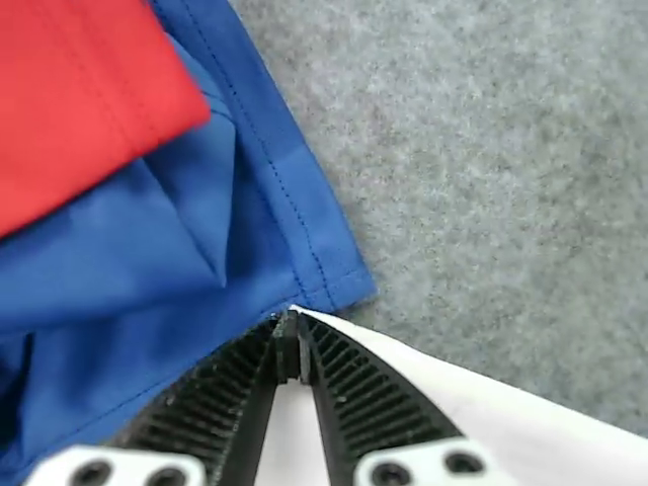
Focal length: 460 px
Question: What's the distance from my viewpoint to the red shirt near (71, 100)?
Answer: About 9.2 cm

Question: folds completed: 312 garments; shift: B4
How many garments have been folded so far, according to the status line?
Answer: 312 garments

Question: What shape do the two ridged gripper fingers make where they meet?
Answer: An upside-down V

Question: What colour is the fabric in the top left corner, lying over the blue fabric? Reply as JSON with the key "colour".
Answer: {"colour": "red"}

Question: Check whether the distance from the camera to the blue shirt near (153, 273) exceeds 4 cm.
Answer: Yes

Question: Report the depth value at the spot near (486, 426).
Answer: About 12.9 cm

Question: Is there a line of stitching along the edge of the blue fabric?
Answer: Yes, stitching runs along the edge of the blue fabric.

